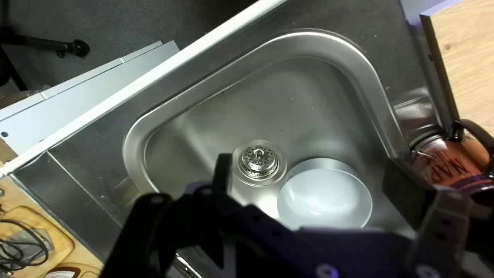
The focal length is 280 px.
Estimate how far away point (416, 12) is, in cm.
31.0
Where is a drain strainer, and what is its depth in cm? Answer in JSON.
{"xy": [259, 159], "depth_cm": 58.1}
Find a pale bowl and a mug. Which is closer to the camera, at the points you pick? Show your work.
Pale bowl: pixel (324, 197), depth ≈ 58.2 cm
Mug: pixel (449, 160), depth ≈ 31.2 cm
Depths: 31.2 < 58.2
Closer: mug
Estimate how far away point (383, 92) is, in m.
0.346
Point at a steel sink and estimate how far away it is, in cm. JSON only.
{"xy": [270, 100], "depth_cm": 51.6}
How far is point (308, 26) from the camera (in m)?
0.323
